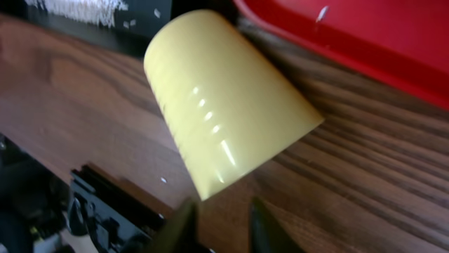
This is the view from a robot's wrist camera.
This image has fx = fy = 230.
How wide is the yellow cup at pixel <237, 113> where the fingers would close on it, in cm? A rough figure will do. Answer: 6 centimetres
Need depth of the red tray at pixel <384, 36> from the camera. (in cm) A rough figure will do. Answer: 11 centimetres
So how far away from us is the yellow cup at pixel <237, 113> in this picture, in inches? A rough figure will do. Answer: 4 inches
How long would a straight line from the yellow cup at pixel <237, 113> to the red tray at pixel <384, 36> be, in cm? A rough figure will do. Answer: 8 centimetres
